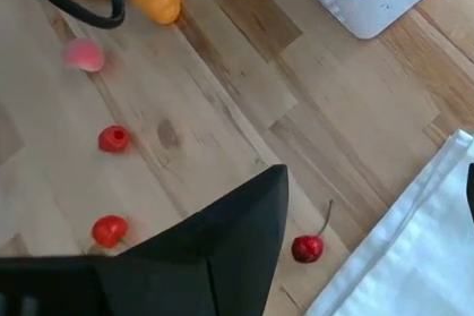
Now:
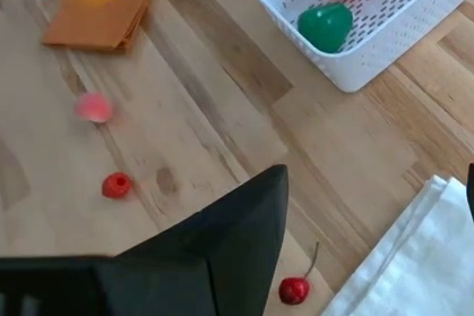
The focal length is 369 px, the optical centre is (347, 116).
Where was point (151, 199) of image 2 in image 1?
[151, 153]
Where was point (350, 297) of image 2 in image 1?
[367, 256]
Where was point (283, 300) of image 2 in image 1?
[297, 259]
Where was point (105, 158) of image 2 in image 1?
[100, 109]
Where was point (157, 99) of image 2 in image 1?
[153, 46]
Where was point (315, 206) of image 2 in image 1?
[328, 162]
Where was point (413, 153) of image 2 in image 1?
[435, 106]
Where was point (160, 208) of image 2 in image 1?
[161, 162]
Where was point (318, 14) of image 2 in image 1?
out of view
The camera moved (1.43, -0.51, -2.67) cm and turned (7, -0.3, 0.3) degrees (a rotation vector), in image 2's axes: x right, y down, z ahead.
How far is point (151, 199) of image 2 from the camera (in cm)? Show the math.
Same point in image 1: (151, 153)
Lens distortion: small
With the camera's turn undone = (151, 153) rotated by (-7, 0.3, -0.3) degrees = (150, 200)
Disparity in x = 150 − 151 = -1 px, too small to triangulate
Estimated depth ≈ 34.8 cm
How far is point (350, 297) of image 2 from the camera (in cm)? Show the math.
Same point in image 1: (367, 256)
Lens distortion: small
With the camera's turn undone = (367, 256) rotated by (-7, 0.3, -0.3) degrees = (371, 310)
Disparity in x = 371 − 350 = 21 px
Pixels from centre = 371 − 347 = 24 px
Depth = (focal length × move right − pixels from centre × move ahead) / disparity = (369 × 1.43 − 24 × (-2.67)) / 21 = (527.67 − (-64.08)) / 21 = 591.75 / 21 = 28.2 cm
